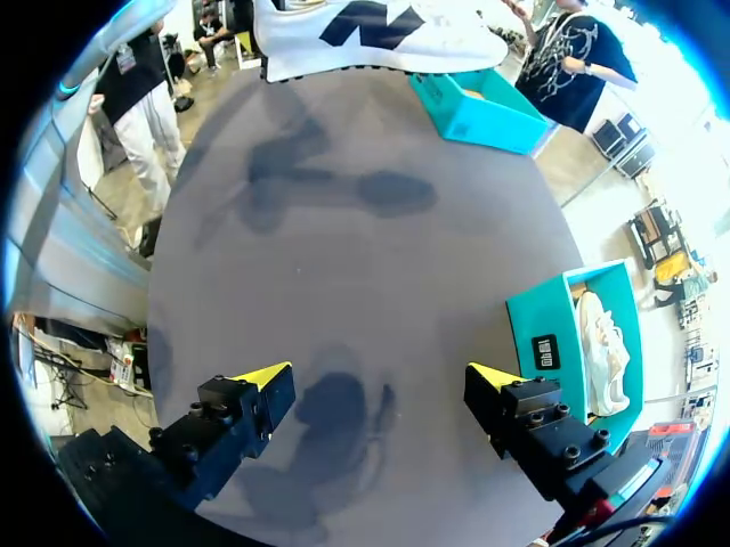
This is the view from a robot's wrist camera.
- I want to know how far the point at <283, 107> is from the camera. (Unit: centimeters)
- 46.9 cm.
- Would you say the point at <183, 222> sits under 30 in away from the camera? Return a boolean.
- True
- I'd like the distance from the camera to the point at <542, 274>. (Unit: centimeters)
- 42.8 cm.
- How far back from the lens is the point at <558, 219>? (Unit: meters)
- 0.501 m.
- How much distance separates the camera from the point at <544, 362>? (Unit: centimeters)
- 29.6 cm.
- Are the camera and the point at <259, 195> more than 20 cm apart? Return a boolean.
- True
